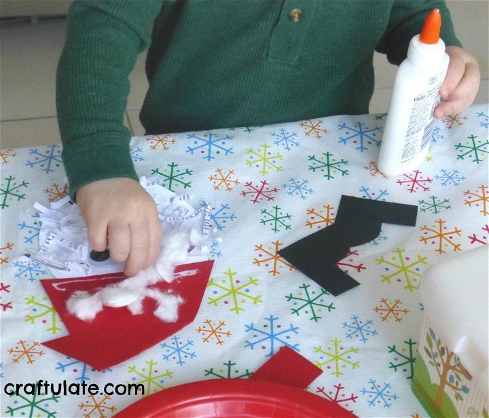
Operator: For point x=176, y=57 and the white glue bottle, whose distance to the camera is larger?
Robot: Point x=176, y=57
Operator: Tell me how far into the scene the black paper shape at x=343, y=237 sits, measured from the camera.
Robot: About 29.9 inches
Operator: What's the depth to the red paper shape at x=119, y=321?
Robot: About 27.3 inches
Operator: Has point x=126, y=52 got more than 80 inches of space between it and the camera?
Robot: No
